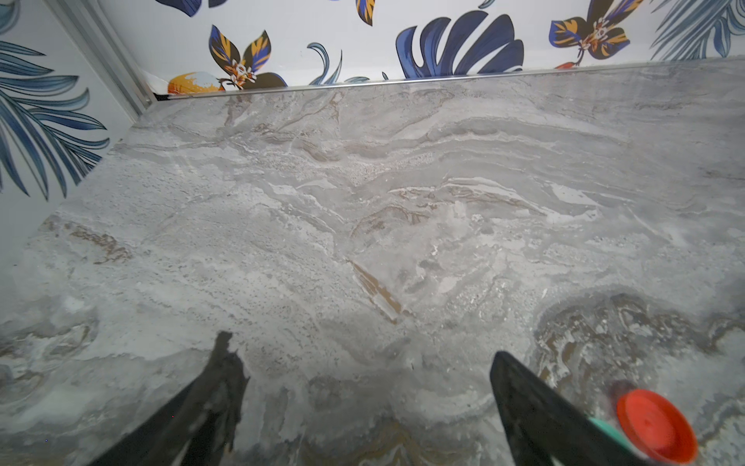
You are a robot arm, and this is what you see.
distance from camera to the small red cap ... 13 centimeters.
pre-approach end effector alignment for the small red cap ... Right: 14 centimeters, then down: 5 centimeters.
